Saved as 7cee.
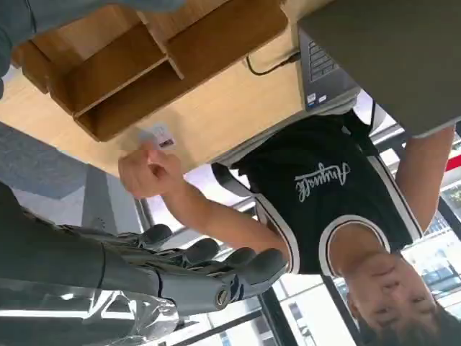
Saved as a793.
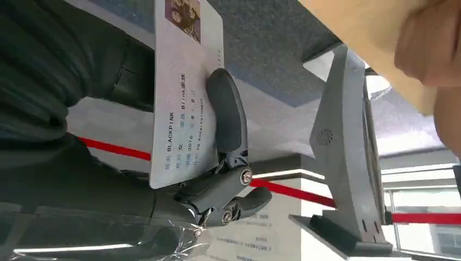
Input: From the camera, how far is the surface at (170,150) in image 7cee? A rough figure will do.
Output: Roughly 607 mm from the viewpoint.
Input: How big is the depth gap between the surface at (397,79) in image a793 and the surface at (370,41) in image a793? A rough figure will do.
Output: It's 63 mm farther away.
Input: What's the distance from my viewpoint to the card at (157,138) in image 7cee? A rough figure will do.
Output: Around 553 mm.
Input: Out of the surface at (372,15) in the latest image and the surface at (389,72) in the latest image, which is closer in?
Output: The surface at (372,15) in the latest image is closest.
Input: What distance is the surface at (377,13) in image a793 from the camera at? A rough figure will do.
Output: It's 247 mm away.
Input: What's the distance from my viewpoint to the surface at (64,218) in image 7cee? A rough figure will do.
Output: The camera is 2327 mm from the surface at (64,218) in image 7cee.
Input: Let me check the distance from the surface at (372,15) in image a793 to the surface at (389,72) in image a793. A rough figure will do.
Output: Close to 119 mm.
